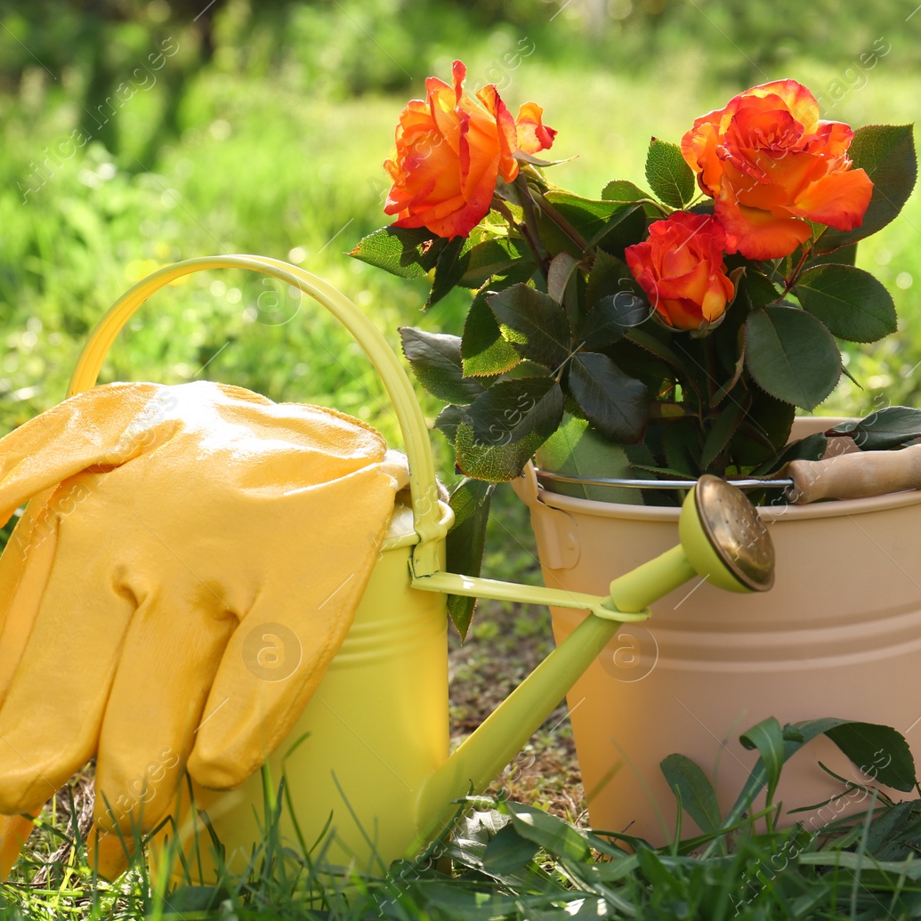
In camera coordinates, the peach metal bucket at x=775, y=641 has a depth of 71.6 centimeters.
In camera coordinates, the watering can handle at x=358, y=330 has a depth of 71.9 centimeters.
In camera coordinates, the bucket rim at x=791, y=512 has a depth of 69.6 centimeters.
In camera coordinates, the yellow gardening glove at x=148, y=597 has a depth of 70.7 centimeters.
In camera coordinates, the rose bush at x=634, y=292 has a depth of 72.0 centimeters.
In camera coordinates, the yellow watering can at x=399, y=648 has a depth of 74.4 centimeters.
